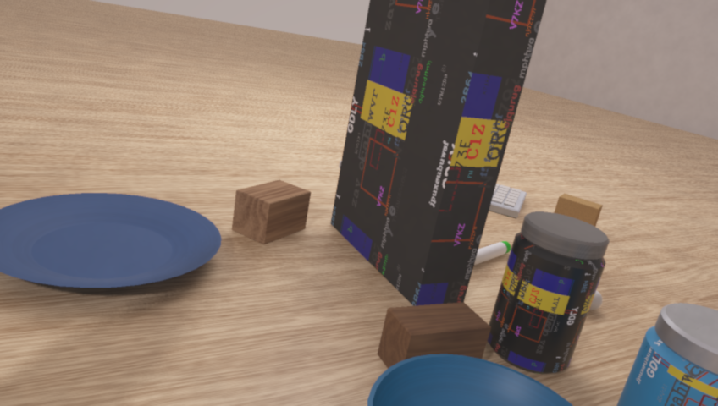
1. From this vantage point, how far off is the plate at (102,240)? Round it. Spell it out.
fifty-two centimetres
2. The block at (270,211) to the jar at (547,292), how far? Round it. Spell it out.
twenty-nine centimetres
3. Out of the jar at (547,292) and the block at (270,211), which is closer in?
the jar
